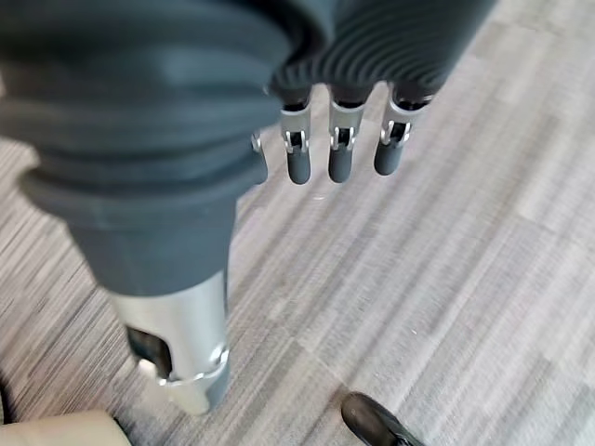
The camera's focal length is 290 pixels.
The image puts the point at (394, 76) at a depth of 7.7 centimeters.
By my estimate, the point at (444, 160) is 64.2 centimeters from the camera.
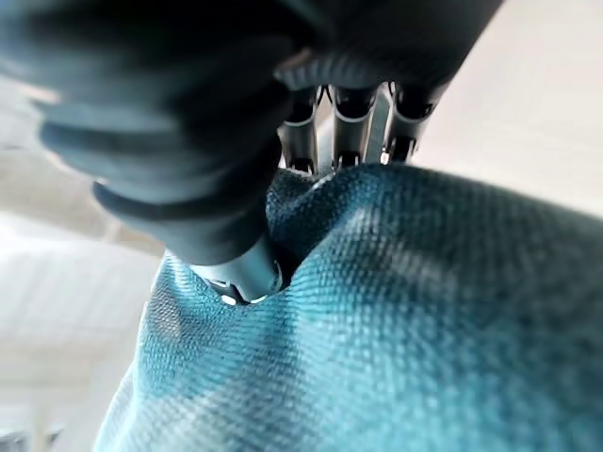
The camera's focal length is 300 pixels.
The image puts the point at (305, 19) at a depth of 6.0 centimeters.
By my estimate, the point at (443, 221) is 7.6 centimeters from the camera.
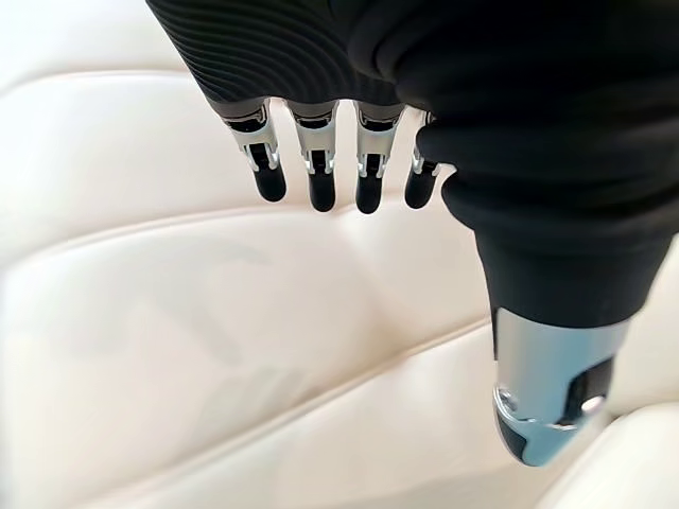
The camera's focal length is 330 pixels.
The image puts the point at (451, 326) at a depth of 32.3 centimeters.
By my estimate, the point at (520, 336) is 6.9 centimeters from the camera.
